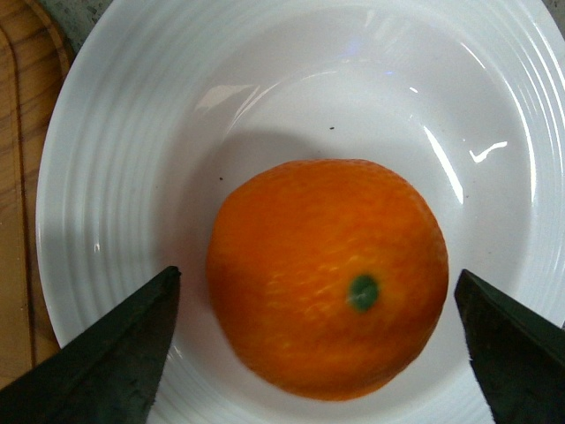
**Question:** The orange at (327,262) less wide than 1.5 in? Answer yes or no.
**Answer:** no

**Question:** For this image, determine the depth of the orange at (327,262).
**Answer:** 8 cm

